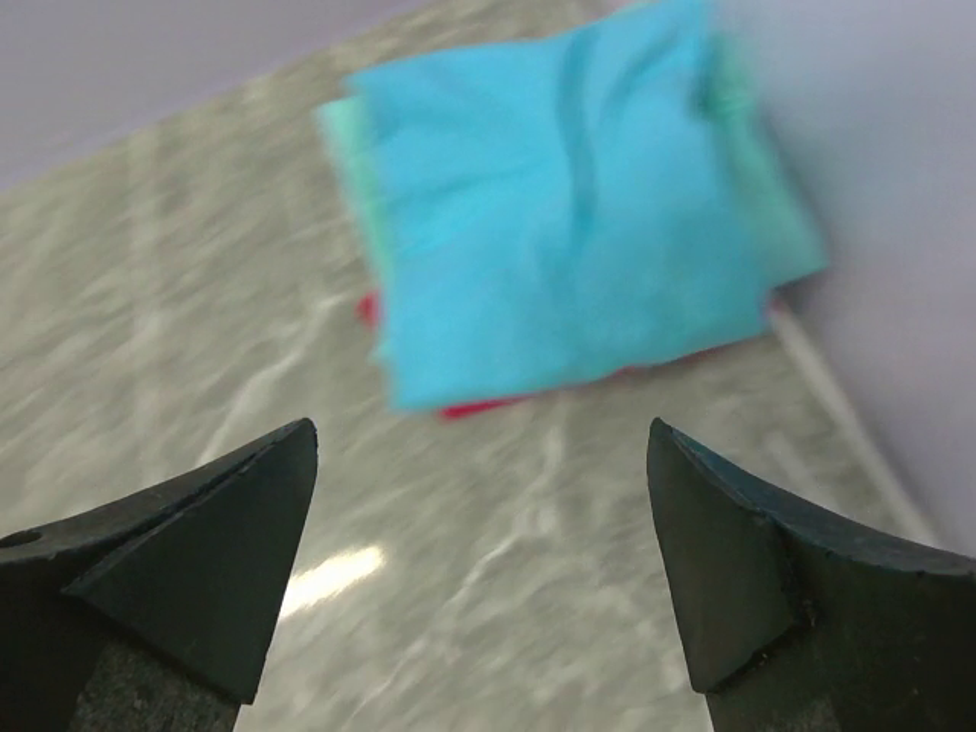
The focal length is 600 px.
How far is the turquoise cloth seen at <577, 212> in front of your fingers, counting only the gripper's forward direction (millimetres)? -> 167
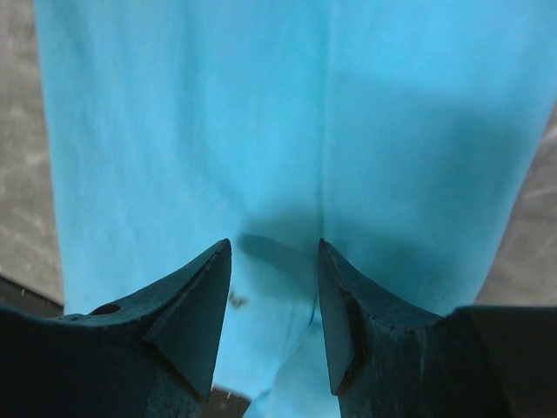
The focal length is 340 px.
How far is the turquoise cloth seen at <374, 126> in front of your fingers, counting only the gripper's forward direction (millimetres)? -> 27
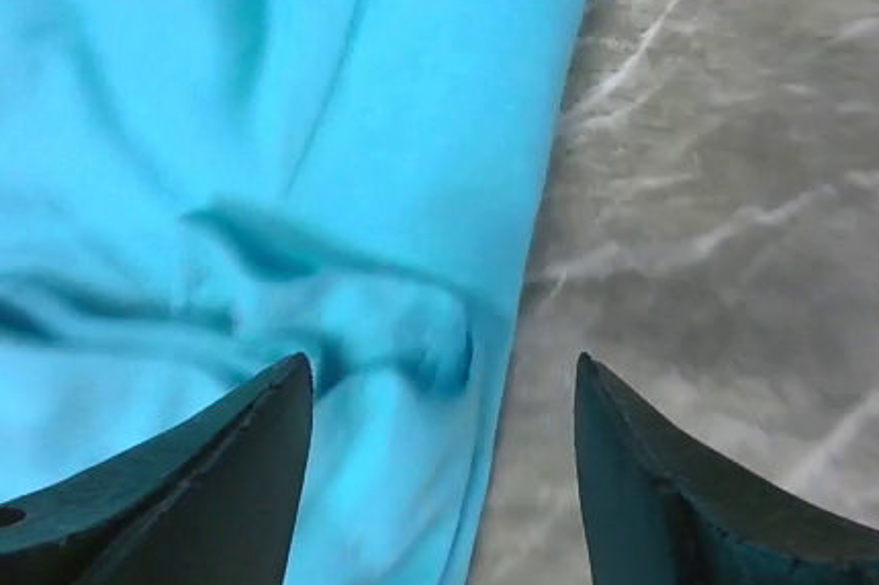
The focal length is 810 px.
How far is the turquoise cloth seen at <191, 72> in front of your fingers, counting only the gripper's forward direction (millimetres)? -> 78
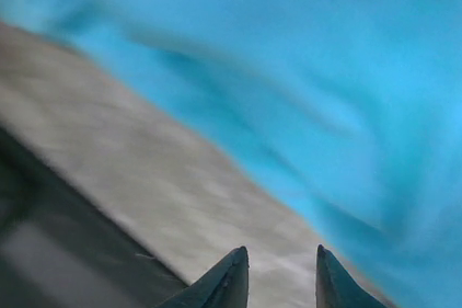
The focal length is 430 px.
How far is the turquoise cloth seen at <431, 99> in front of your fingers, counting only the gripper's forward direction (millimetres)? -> 79
